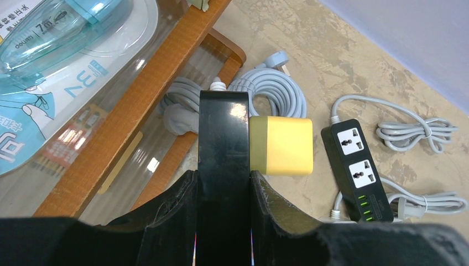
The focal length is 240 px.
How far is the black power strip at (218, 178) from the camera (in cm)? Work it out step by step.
Physical size ≈ 2.7 cm
Edges: (199, 178), (249, 178)
Size in the image = 249 − 199 = 50 px
Distance = focal length × physical size ÷ size in the image = 240 × 2.7 ÷ 50 = 13.0 cm
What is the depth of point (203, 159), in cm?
13.2
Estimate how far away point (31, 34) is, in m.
0.136
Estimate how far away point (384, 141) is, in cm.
38.8
